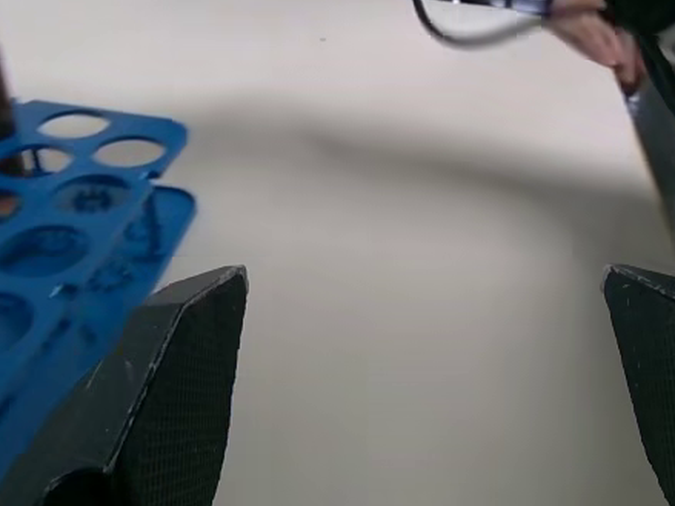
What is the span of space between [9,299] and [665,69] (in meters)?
0.33

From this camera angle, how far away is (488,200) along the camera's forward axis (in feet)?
1.06

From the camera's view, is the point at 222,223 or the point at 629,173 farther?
the point at 629,173

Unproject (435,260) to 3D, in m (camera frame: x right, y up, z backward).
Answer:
(0.045, -0.003, -0.278)

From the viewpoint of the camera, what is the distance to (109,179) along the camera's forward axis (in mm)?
243

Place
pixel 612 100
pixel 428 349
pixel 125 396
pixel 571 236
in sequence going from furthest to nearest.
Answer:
1. pixel 612 100
2. pixel 571 236
3. pixel 428 349
4. pixel 125 396

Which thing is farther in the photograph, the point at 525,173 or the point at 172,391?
the point at 525,173

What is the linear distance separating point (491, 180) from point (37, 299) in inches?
9.55

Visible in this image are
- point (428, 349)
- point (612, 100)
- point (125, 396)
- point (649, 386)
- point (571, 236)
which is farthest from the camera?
point (612, 100)

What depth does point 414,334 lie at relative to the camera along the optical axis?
0.24m

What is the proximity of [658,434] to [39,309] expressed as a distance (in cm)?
16.1

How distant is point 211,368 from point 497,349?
0.17 m

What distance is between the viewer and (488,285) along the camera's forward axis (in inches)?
10.46

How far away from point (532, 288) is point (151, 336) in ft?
0.72

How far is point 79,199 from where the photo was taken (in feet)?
0.78

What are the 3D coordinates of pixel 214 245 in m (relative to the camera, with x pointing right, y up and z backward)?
(-0.054, 0.004, -0.279)

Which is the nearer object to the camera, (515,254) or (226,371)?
(226,371)

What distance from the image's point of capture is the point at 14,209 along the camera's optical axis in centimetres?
22.6

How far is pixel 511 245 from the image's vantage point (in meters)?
0.29

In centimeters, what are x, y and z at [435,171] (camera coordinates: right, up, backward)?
(5.7, 4.6, -34.5)

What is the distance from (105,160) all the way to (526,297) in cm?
21.0

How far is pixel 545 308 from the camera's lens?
0.26 metres

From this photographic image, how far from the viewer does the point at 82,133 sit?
34.8cm
